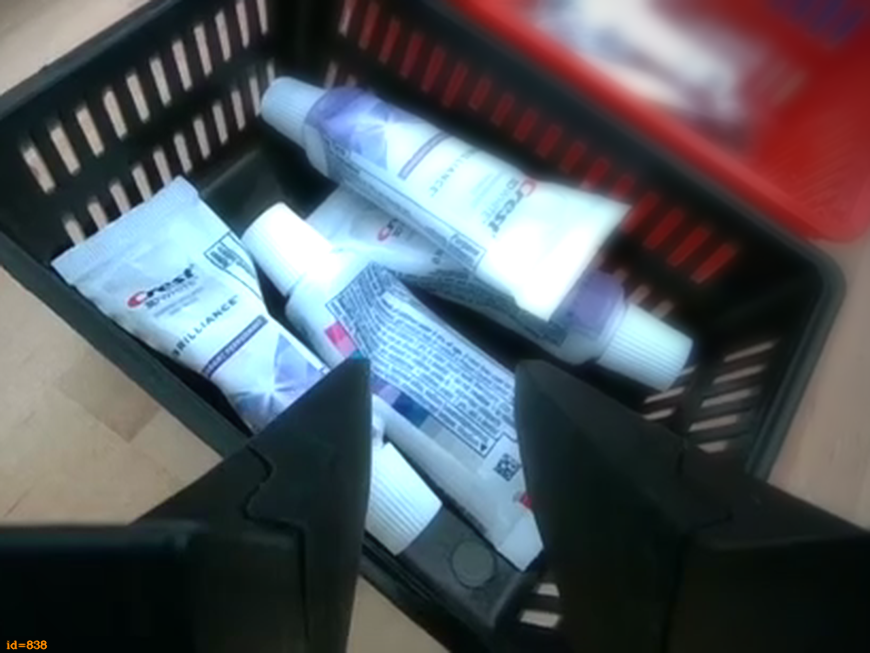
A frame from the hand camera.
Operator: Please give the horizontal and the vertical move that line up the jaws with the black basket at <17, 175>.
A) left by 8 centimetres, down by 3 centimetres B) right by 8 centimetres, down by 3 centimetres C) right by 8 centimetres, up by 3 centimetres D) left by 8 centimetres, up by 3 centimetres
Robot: D
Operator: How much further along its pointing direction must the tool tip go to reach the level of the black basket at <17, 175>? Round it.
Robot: 4 centimetres
